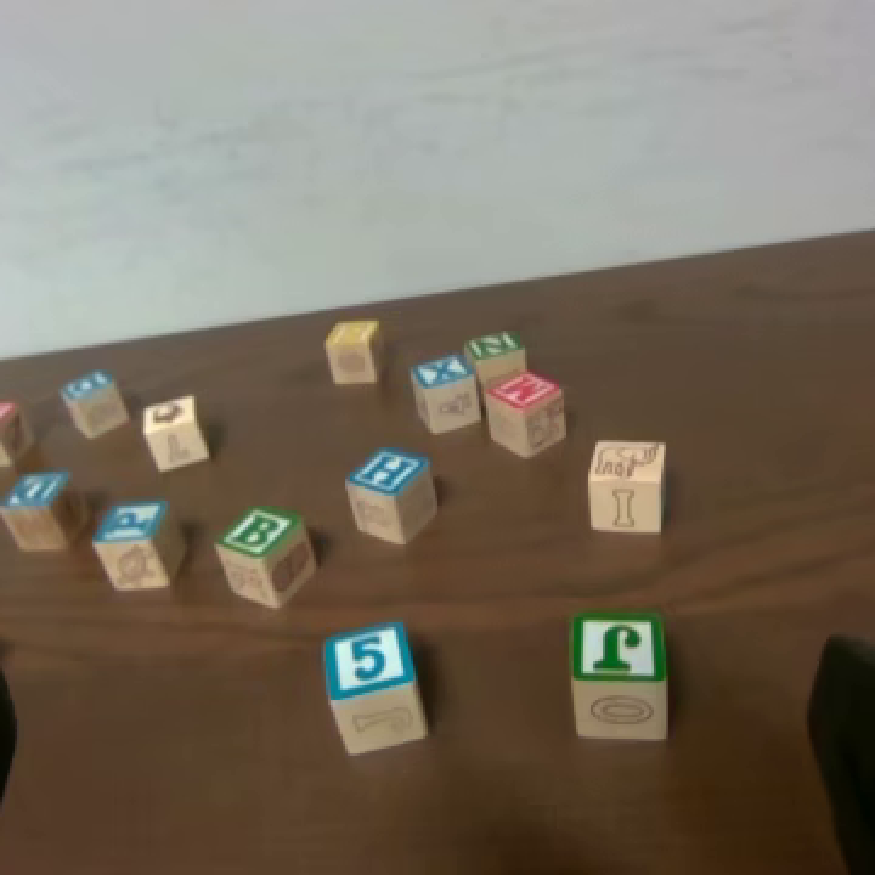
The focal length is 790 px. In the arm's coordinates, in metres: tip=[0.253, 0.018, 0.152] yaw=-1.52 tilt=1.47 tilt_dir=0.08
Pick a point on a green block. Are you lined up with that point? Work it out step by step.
Green block: at (621, 674)
Where the gripper would land if lowered vertically: below the picture
Offset right in the picture ≈ 0.046 m
Offset up in the picture ≈ 0.116 m
Picture right, in the arm's axes = (cos(yaw), sin(yaw)) = (cos(-1.52), sin(-1.52)) = (0.051, -0.999)
Picture up, in the arm's axes = (-sin(yaw), cos(yaw)) = (0.999, 0.051)
Move = offset right × picture right + offset up × picture up = 0.046 × (0.051, -0.999) + 0.116 × (0.999, 0.051) = (0.118, -0.040) m
Goal = tip + move = (0.253, 0.018) + (0.118, -0.040) = (0.371, -0.022) m
Distance to move = √(0.118² + (-0.040)²) = 0.125 m
Lined up (within 0.02 m)? 0.125 ≥ 0.02, so no
